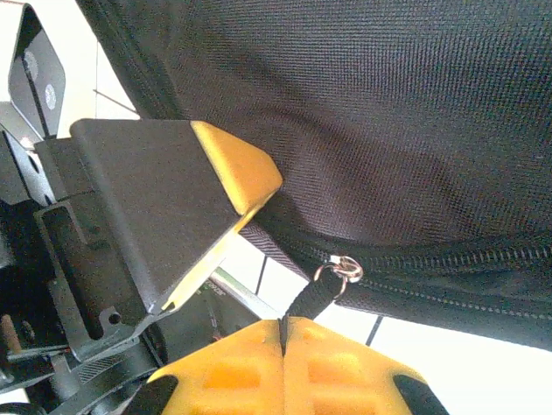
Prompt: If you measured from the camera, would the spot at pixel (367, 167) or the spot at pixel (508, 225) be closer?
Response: The spot at pixel (508, 225).

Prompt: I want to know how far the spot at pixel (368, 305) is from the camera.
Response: 5.4 in.

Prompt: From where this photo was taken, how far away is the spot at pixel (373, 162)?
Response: 5.6 in.

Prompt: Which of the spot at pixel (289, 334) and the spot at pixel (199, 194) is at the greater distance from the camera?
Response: The spot at pixel (199, 194).

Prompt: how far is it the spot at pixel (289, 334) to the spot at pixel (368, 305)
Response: 2.7 in.

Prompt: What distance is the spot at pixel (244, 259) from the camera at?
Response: 11.8 in.

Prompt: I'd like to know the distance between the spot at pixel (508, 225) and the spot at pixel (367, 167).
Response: 2.2 in.

